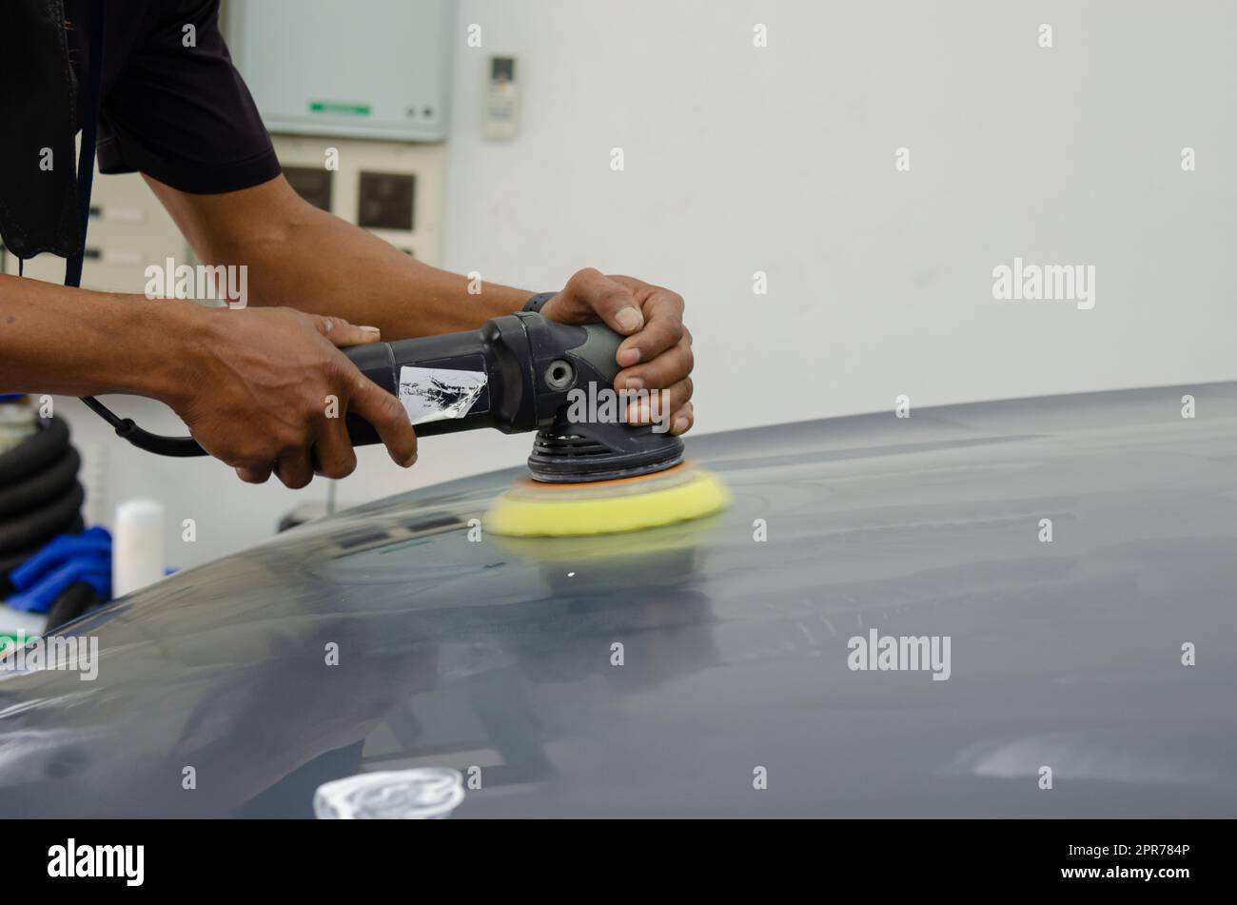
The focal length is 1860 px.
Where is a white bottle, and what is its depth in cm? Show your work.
Pixel: (136, 545)
Endpoints: (130, 592), (144, 500)
Apparent span = √((144 - 130)² + (592 - 500)²) = 93 px
Real span ≈ 10.8 cm
Depth = focal length · real span / apparent span = 1860 · 10.8 / 93 = 216.0 cm
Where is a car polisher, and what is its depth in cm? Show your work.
Pixel: (526, 401)
Endpoints: (86, 401), (724, 490)
Apparent span = √((724 - 86)² + (490 - 401)²) = 644 px
Real span ≈ 39.5 cm
Depth = focal length · real span / apparent span = 1860 · 39.5 / 644 = 114.1 cm
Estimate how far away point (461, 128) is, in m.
2.573
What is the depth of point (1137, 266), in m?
2.560
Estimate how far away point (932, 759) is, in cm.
80.7
